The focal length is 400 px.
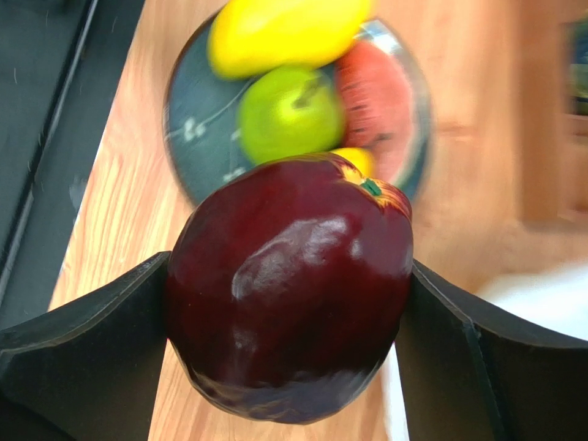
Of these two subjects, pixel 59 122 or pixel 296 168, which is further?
pixel 59 122

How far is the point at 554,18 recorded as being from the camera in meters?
0.36

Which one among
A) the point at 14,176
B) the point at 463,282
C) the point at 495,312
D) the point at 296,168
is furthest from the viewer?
the point at 463,282

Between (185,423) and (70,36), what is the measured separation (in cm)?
29.3

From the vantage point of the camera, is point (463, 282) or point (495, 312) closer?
point (495, 312)

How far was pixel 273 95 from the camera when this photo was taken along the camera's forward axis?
260 millimetres

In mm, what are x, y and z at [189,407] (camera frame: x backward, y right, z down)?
(-290, -78, 139)

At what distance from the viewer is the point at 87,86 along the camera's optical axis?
283mm

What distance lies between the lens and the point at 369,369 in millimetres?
117

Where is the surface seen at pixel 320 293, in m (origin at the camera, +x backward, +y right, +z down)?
(-0.100, 0.006, 0.018)

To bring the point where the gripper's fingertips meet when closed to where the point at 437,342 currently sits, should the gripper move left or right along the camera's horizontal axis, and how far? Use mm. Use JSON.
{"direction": "right", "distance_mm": 42}

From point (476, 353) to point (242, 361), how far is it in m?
0.06

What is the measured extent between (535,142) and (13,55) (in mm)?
434

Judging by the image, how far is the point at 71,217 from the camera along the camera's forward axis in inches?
10.84

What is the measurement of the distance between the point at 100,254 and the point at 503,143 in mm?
361

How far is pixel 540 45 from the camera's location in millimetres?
372

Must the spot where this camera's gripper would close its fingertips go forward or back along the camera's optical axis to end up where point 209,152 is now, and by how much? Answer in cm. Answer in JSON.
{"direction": "forward", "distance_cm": 13.3}

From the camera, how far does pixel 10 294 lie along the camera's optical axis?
264mm

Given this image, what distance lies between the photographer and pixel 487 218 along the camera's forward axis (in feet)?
1.21

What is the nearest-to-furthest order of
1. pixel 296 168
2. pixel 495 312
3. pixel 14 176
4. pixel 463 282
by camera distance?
1. pixel 495 312
2. pixel 296 168
3. pixel 14 176
4. pixel 463 282

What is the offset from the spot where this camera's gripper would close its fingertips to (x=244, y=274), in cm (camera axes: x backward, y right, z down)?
(5.0, -0.6, -0.3)

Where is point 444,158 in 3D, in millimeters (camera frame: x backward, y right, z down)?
(-356, 133, -55)

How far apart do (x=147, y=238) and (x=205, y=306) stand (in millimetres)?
199

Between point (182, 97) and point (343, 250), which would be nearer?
point (343, 250)

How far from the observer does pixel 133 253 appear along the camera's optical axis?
282 millimetres

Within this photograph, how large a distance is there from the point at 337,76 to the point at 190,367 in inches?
9.95

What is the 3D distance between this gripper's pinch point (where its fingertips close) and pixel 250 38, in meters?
0.17
